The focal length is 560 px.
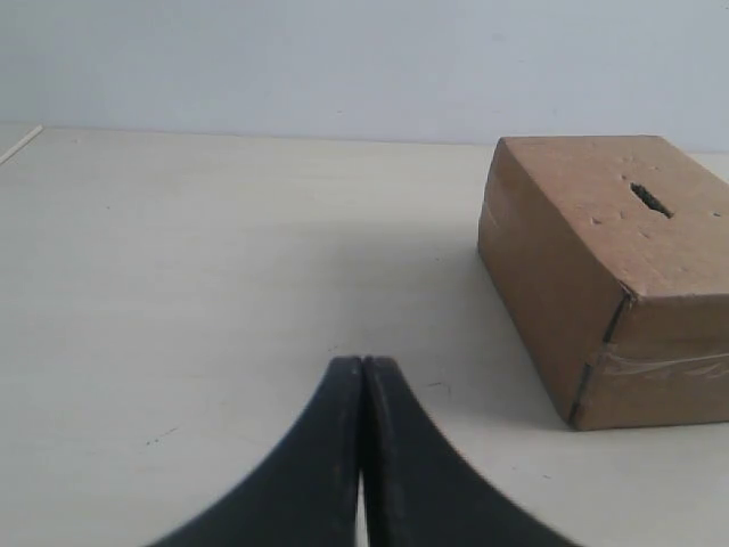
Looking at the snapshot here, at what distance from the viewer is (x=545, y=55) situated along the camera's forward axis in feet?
2.031

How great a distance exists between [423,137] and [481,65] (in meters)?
0.104

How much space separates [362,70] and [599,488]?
47.7cm

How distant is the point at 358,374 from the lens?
105 mm

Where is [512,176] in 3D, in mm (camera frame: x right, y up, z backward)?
(107, 52, -402)

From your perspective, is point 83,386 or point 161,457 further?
point 83,386

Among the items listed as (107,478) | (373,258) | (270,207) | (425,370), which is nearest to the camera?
(107,478)

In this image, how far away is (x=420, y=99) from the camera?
64.7 cm

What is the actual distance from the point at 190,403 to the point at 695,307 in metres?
0.277

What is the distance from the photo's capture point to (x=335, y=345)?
1.243ft

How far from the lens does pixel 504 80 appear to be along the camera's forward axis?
2.084 ft

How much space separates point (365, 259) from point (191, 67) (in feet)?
1.053

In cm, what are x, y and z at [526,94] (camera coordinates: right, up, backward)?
(18.8, 17.7, -64.6)

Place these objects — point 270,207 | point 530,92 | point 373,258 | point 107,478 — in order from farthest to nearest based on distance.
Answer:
1. point 530,92
2. point 270,207
3. point 373,258
4. point 107,478

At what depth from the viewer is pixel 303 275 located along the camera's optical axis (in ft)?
1.458

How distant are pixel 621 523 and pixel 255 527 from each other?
28.5 centimetres

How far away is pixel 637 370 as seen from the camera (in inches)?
11.72

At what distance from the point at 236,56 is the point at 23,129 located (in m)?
0.264

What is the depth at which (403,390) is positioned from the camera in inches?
3.95

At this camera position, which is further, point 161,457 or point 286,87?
point 286,87

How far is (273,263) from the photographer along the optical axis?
0.454 metres

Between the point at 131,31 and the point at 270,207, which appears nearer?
the point at 270,207

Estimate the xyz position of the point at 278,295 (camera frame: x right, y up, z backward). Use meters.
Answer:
(-0.063, -0.036, -0.421)
